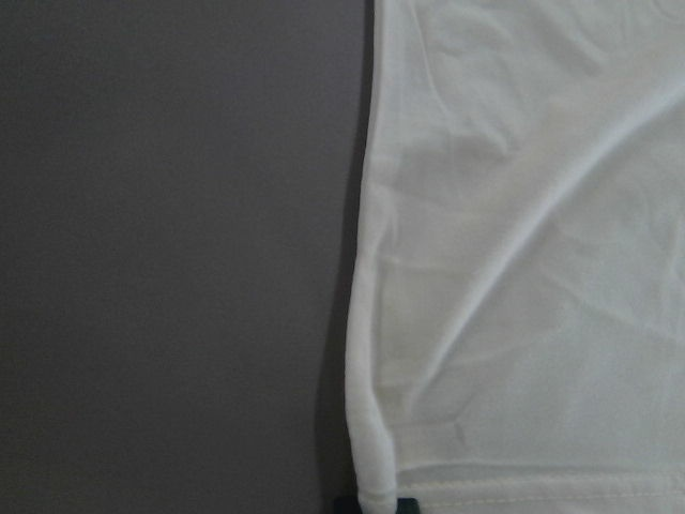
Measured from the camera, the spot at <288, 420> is 15.3 centimetres away.
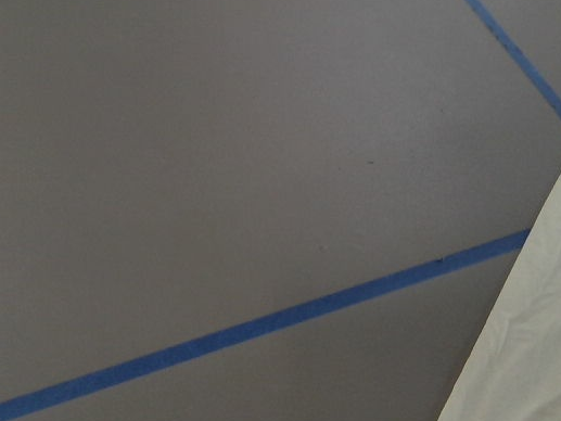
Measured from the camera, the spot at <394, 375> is 25.8 centimetres away.
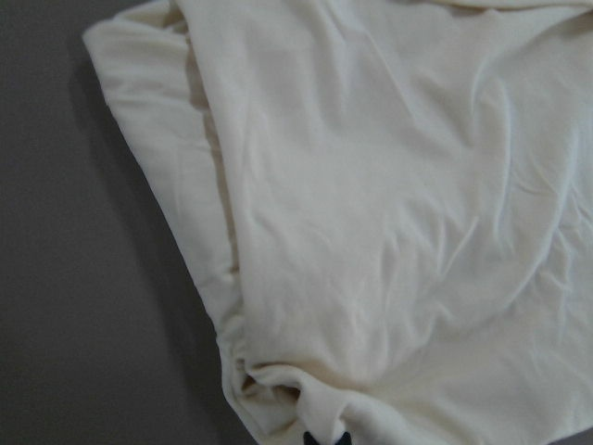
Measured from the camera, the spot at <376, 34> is 24.5 centimetres away.
